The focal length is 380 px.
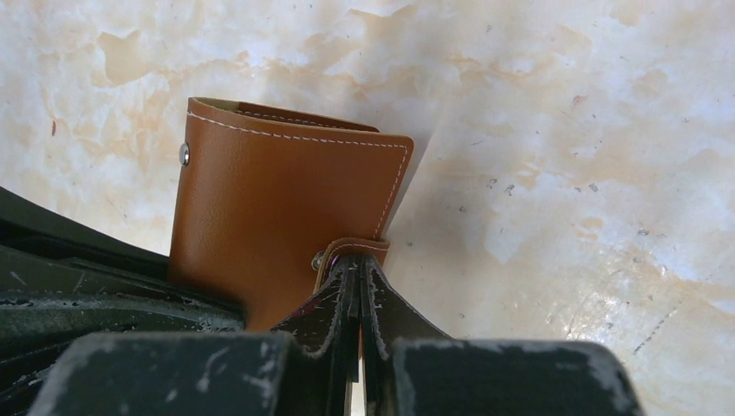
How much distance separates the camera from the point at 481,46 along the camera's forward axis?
0.142m

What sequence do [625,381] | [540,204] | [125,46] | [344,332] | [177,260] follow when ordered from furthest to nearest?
[125,46]
[540,204]
[177,260]
[344,332]
[625,381]

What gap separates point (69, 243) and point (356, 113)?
0.110 meters

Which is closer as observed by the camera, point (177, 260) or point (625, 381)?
point (625, 381)

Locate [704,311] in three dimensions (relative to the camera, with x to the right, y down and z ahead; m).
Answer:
(0.114, 0.034, 0.126)

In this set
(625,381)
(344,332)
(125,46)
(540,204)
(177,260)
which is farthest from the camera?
(125,46)

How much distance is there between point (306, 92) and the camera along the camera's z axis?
168mm

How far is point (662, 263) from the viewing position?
0.422 feet

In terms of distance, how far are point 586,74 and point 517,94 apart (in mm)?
24

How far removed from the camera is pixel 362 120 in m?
0.161

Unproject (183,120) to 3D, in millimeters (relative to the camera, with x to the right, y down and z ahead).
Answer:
(-95, -47, 192)

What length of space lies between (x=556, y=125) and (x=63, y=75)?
0.876ft

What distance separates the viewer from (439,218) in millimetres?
153

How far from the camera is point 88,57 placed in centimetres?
21.1

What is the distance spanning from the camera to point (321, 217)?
129mm

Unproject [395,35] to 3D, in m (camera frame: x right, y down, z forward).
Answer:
(0.011, -0.071, 0.153)

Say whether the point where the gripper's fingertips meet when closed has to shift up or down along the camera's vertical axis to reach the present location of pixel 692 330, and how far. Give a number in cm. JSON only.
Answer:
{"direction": "down", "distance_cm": 2.1}

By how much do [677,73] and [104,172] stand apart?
27.2 centimetres

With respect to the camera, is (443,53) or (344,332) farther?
(443,53)

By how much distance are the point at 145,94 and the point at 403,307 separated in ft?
0.620

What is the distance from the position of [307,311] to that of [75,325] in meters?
0.059

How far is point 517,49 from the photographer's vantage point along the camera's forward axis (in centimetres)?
13.8

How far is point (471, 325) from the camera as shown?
15.2cm

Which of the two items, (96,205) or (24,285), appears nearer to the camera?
(24,285)

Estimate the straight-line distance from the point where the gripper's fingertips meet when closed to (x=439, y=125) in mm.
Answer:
64

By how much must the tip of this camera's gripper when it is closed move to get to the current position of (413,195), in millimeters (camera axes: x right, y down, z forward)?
(23, -27, 7)

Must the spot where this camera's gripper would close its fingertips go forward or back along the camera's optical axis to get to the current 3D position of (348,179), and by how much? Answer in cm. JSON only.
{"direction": "back", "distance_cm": 2.2}
